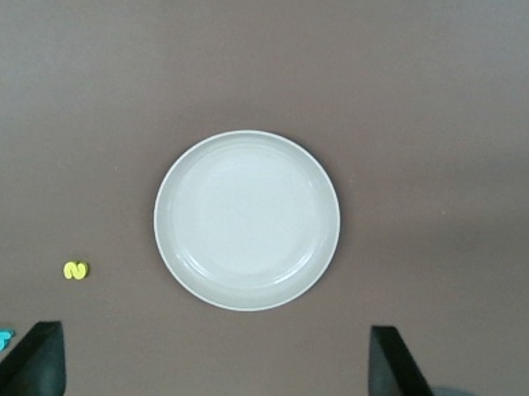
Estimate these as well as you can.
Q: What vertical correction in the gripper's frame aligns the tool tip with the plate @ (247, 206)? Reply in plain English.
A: For the arm to point straight at the plate @ (247, 206), its up/down shift in the gripper frame is 5.3 centimetres down.
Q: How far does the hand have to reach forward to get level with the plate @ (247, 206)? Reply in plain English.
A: The along-axis distance from the fingertips to the plate works out to 40.7 centimetres.
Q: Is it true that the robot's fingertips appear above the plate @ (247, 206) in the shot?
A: No.
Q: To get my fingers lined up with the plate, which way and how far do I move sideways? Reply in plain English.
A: I need to move sideways to line up with the plate, and the move is 0.6 centimetres to the right.
